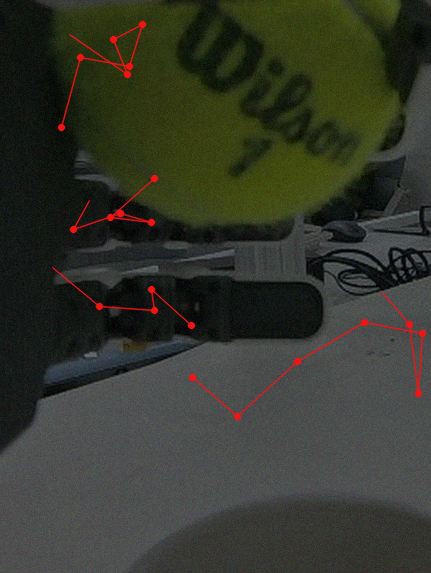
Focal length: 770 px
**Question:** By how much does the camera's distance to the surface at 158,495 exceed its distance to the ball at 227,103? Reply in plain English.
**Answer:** The surface at 158,495 is more remote from the camera than the ball at 227,103 by 0.313 meters.

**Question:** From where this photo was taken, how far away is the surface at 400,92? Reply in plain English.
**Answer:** The distance from the camera to the surface at 400,92 comes out to 0.116 meters.

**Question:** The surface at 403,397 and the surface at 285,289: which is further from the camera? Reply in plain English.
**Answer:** Of the surface at 403,397 and the surface at 285,289, the more distant from the viewpoint is the surface at 403,397.

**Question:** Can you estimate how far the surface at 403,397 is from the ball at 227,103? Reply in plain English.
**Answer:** The 3D distance between the ball at 227,103 and the surface at 403,397 comes to 0.446 meters.

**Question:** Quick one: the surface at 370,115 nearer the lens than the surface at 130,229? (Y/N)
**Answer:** Y.

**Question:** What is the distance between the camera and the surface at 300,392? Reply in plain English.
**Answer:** The camera sees the surface at 300,392 at a depth of 0.551 meters.

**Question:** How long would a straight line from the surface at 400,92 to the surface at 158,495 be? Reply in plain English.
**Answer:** The segment joining the surface at 400,92 and the surface at 158,495 has a length of 0.343 meters.

